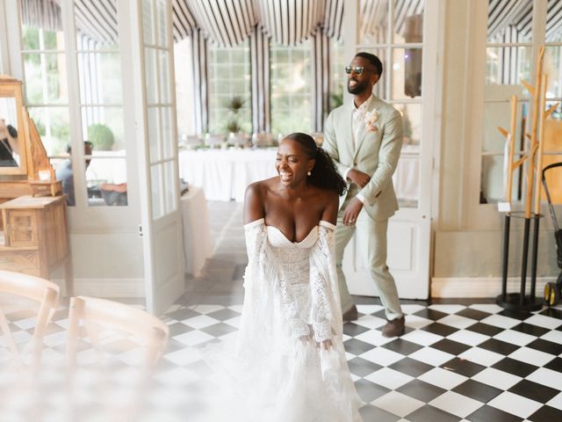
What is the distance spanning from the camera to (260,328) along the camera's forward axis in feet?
9.15

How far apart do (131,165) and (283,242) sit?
2453mm

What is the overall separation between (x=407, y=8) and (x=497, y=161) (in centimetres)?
137

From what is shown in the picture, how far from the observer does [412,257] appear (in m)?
4.83

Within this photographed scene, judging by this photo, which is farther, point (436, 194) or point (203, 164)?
point (203, 164)

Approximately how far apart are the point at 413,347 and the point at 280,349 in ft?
5.01

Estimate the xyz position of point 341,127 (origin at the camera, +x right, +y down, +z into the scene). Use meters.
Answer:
(0.40, -0.55, 4.09)

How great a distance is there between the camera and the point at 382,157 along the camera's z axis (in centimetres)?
394

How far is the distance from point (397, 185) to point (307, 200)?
2.26 m

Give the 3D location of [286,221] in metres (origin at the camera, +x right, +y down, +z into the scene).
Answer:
(0.03, 0.05, 2.74)

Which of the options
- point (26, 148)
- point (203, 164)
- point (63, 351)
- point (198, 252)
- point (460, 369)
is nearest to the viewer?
point (63, 351)

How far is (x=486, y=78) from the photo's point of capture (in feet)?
15.7

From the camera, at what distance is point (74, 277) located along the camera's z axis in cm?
499

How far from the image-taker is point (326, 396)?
107 inches

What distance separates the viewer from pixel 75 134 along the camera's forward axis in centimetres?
481

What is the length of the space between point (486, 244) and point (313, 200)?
2.66 metres

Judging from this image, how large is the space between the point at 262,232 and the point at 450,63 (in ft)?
8.90

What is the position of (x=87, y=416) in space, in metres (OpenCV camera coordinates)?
(-0.58, 0.61, 1.86)

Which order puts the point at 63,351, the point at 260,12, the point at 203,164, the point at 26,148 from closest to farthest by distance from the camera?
the point at 63,351
the point at 26,148
the point at 203,164
the point at 260,12

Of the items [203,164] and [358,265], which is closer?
[358,265]

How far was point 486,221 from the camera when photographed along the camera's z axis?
495 cm

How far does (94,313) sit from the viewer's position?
2.04 m
